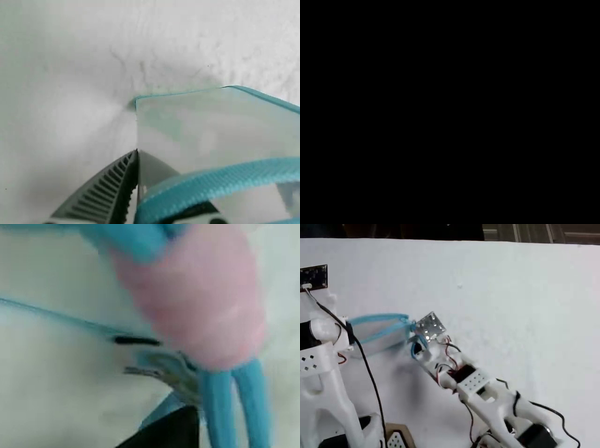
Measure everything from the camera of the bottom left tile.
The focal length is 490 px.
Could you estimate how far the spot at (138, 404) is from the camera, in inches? ~7.7 in.
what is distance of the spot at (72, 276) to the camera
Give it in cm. ~22.8 cm.
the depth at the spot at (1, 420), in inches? ~7.9 in.
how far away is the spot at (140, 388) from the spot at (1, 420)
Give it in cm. ~5.4 cm.
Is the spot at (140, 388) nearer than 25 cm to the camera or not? Yep.
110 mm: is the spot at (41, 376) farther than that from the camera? Yep.
